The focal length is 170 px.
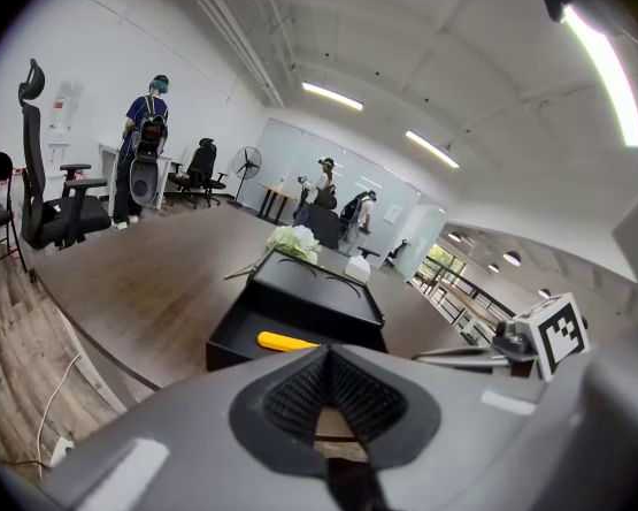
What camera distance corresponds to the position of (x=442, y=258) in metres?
4.481

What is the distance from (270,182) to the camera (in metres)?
3.899

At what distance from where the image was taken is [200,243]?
0.393m

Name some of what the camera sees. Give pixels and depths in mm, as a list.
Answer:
- screwdriver [287,340]: 225 mm
- container [308,298]: 266 mm

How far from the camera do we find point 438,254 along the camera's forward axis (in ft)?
14.757

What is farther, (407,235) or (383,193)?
(407,235)

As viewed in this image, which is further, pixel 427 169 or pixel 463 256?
pixel 463 256

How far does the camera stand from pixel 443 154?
97.38 inches

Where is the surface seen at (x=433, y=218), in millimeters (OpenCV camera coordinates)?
(2955, -988, 3934)

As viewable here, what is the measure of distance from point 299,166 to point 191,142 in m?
2.302

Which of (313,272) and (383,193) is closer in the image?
(313,272)

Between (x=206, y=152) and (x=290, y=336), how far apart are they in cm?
358.9

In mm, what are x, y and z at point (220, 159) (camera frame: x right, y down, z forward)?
(-2101, -2064, 3153)

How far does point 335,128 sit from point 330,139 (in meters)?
0.317

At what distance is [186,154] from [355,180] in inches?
135.09

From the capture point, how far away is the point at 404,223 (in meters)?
3.920

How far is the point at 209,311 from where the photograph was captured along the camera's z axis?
23.4cm

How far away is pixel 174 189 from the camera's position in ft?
7.638
